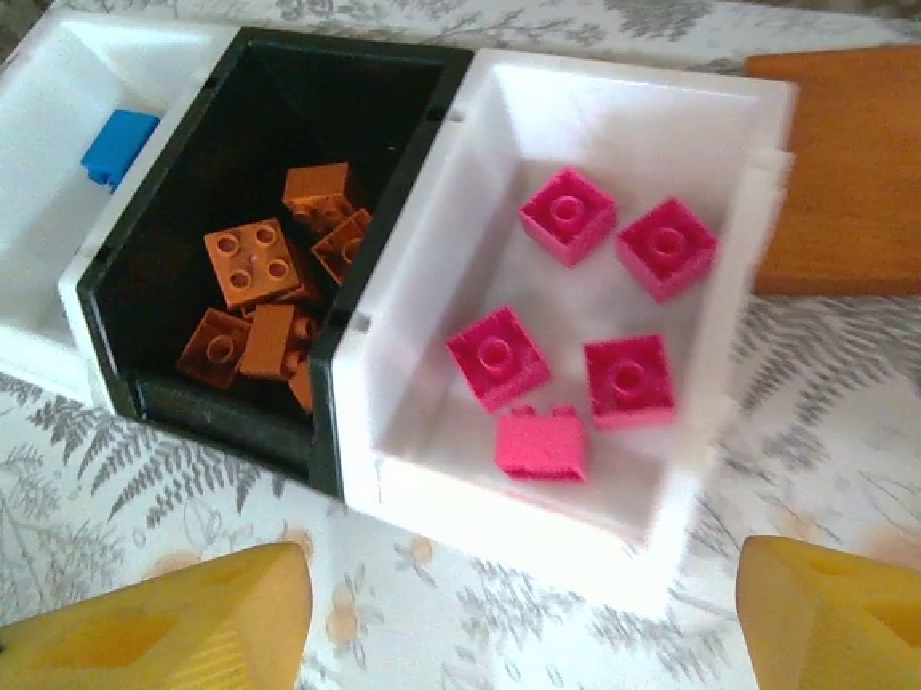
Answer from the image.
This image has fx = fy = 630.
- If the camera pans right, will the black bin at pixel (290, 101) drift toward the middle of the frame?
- No
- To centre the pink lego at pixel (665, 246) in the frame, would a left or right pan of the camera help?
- Right
